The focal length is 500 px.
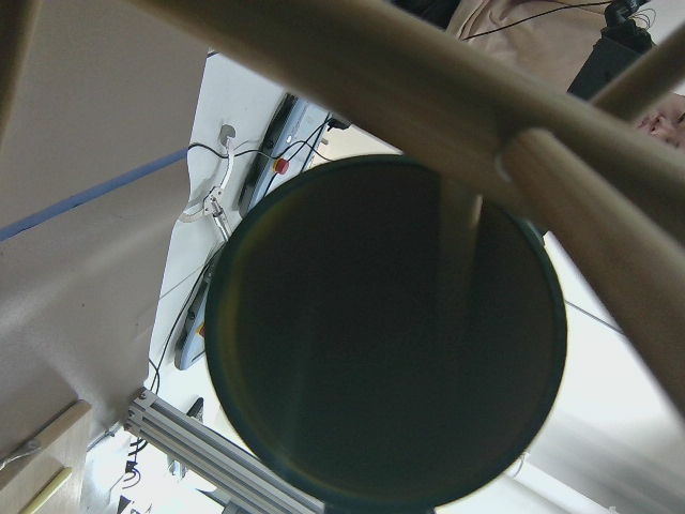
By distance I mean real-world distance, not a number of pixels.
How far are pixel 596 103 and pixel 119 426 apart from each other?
71.2 centimetres

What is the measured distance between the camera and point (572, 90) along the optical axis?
86.8 cm

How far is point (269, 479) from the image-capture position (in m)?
0.653

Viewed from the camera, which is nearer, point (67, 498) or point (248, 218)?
point (248, 218)

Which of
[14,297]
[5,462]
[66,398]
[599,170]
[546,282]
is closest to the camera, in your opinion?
[599,170]

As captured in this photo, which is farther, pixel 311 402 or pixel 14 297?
pixel 14 297

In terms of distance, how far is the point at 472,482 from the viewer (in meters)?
0.116

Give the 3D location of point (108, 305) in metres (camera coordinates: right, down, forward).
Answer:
(-0.227, 0.044, 0.482)

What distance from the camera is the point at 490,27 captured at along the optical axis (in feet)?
4.207

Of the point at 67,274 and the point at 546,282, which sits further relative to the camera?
the point at 67,274

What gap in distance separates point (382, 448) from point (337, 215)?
0.068m

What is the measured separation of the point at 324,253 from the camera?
0.493ft

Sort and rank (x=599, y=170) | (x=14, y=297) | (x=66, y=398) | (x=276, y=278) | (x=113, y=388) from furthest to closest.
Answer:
(x=113, y=388)
(x=66, y=398)
(x=14, y=297)
(x=276, y=278)
(x=599, y=170)

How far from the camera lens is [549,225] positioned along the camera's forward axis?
7.4 centimetres

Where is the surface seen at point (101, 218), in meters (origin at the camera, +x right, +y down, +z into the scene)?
(-0.193, -0.033, 0.397)

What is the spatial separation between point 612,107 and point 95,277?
43.2cm

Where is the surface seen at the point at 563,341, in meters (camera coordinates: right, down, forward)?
(0.051, 0.019, 0.115)

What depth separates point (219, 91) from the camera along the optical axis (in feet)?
2.216

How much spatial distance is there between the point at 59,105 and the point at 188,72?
0.127 meters

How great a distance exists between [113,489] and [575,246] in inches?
36.01

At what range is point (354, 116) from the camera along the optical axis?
108 millimetres

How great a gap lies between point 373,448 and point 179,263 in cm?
76.2

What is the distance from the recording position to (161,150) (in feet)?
1.395
